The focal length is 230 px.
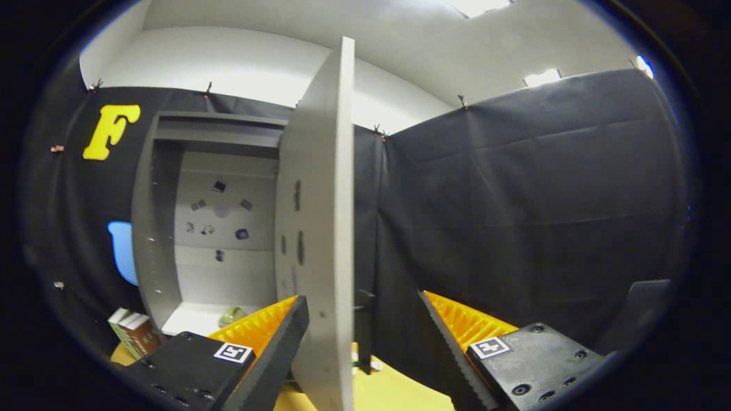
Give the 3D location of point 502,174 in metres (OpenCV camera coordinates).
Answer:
(0.498, -0.126, 0.719)

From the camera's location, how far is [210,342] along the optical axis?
0.199 ft

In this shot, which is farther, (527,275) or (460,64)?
(460,64)

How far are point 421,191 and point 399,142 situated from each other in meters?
0.378

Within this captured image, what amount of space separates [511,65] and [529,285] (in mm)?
2050

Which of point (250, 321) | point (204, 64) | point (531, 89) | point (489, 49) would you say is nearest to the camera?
point (250, 321)

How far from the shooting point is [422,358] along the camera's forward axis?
931 millimetres

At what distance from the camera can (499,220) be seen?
722 mm

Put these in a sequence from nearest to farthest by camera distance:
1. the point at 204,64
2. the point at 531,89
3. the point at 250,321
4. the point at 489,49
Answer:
the point at 250,321
the point at 531,89
the point at 204,64
the point at 489,49

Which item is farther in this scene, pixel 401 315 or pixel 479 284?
pixel 401 315

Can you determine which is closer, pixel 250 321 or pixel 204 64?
pixel 250 321

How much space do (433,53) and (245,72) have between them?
1.457 m

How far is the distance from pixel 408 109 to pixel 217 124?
5.246 ft

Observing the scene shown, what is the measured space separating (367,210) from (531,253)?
0.876 meters

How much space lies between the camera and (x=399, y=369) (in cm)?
104.7

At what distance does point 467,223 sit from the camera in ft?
2.752

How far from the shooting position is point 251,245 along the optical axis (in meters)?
0.685

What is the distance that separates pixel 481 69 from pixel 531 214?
5.848ft

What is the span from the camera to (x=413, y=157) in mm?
1142

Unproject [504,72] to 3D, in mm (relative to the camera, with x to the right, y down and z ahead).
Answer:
(1306, -1412, 1472)

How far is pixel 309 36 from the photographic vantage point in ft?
3.989

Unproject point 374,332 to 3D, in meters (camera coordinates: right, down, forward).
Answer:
(0.063, 0.933, 1.250)

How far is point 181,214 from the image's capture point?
570mm
